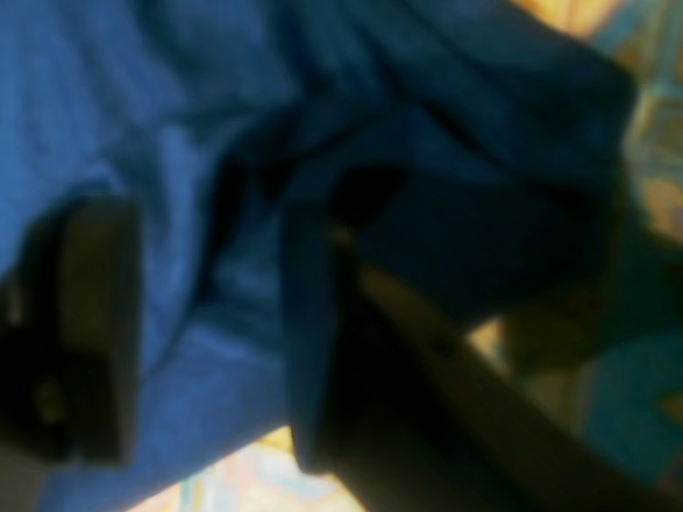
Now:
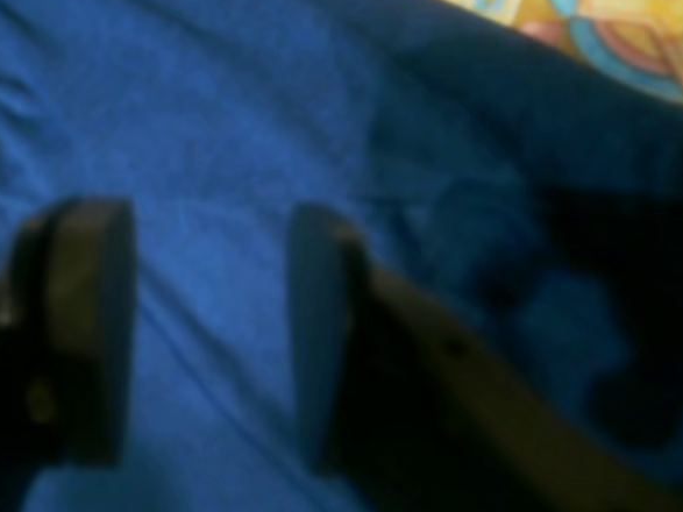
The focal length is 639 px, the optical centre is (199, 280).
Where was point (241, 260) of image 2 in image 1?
hidden
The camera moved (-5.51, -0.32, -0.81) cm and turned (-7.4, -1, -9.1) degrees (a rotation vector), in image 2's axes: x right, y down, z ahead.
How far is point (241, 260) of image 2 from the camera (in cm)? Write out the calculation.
Match in image 1: hidden, so can't triangulate
Estimated depth ≈ 22.8 cm
